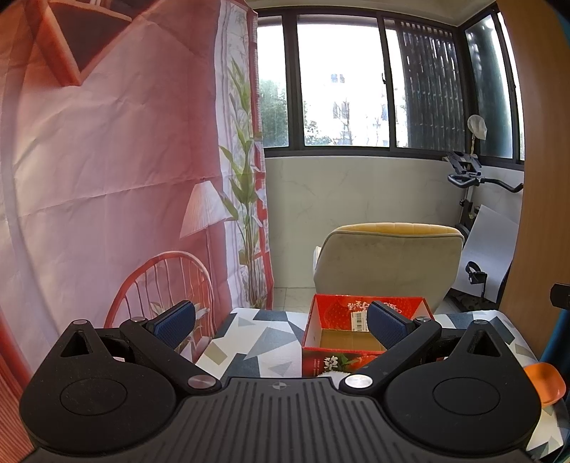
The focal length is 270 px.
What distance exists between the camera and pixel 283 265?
6.777 feet

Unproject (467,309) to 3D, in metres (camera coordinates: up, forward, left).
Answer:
(-0.469, 1.477, -1.299)

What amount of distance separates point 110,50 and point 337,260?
2.431ft

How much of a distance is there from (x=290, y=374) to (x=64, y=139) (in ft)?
2.162

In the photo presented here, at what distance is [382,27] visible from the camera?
152.3 centimetres

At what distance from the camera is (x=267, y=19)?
1.616m

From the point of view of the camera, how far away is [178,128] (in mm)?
546

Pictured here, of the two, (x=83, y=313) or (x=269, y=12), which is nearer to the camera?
(x=83, y=313)

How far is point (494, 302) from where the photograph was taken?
108.1 cm

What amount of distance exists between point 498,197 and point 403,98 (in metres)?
1.054

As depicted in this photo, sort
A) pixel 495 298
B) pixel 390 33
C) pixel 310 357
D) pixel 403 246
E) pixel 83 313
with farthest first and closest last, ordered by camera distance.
pixel 390 33
pixel 495 298
pixel 403 246
pixel 310 357
pixel 83 313

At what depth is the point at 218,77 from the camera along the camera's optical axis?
681 millimetres

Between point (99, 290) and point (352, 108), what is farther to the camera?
point (352, 108)

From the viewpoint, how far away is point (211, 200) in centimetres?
70.9

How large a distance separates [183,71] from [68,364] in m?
0.674

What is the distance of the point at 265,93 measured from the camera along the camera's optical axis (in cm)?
182.8

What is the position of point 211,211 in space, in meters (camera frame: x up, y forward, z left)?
(0.085, 0.717, 0.192)

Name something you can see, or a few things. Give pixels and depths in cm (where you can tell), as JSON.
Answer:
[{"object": "beige armchair", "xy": [388, 264], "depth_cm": 68.6}, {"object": "patterned cloth", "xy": [264, 342], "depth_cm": 71.3}, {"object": "pink printed backdrop", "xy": [107, 178], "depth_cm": 36.9}, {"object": "open red cardboard box", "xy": [356, 362]}]
